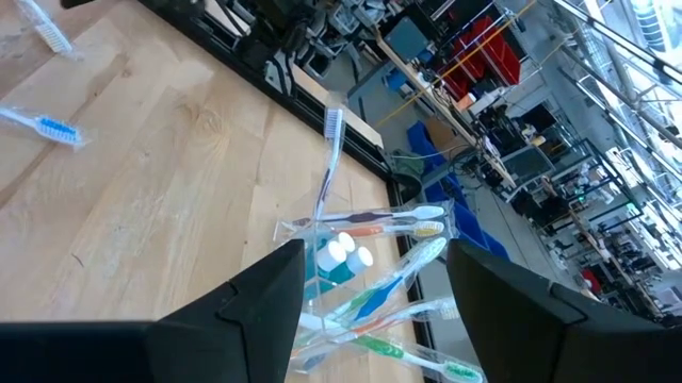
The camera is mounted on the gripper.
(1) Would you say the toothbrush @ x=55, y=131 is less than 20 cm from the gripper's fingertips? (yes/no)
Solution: no
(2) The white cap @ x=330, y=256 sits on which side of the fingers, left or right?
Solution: Going by the photo, left.
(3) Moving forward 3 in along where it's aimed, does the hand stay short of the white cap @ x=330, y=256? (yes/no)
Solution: yes
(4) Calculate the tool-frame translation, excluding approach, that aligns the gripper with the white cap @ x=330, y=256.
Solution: It's 2.2 cm to the left and 11.6 cm down in the gripper's frame.
